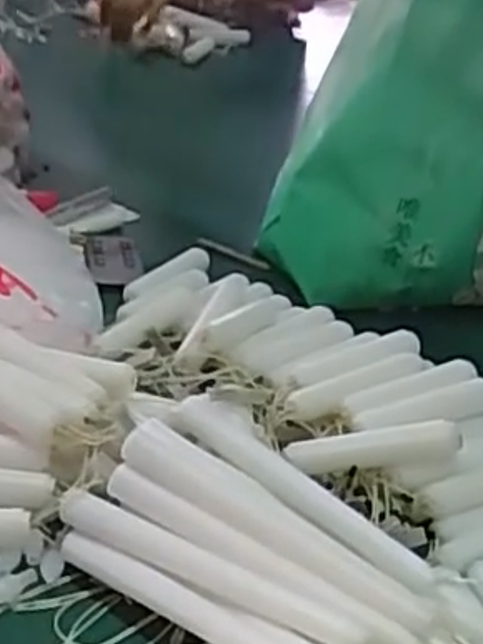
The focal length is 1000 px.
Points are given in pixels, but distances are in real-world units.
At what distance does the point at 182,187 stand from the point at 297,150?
302 millimetres

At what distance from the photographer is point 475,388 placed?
22.02 inches

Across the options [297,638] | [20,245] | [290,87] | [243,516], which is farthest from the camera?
[290,87]

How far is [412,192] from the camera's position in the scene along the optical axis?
696 millimetres

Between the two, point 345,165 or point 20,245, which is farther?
point 345,165

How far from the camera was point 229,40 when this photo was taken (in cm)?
138.6

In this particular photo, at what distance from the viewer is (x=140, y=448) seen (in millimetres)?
457

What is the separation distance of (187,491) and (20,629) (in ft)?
0.31

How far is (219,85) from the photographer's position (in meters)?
1.30

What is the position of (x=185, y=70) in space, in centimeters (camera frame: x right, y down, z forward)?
(-7.3, -32.3, 133.4)

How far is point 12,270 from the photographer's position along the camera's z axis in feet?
1.93

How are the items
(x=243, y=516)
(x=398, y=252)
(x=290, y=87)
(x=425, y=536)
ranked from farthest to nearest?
1. (x=290, y=87)
2. (x=398, y=252)
3. (x=425, y=536)
4. (x=243, y=516)

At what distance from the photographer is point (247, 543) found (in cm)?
42.3

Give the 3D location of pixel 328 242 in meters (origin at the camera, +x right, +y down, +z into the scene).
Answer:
(0.063, -0.057, 0.739)

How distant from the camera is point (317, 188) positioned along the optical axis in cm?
75.1

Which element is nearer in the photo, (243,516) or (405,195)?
(243,516)

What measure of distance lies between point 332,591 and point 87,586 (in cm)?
12.0

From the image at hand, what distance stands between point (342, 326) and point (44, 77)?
0.57 metres

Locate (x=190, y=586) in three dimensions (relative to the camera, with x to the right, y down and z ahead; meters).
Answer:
(-0.022, 0.115, 0.425)

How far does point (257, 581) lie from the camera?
0.41 metres

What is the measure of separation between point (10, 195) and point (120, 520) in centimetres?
32.9

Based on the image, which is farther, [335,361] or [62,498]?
[335,361]

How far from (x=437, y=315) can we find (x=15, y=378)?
37.3 cm
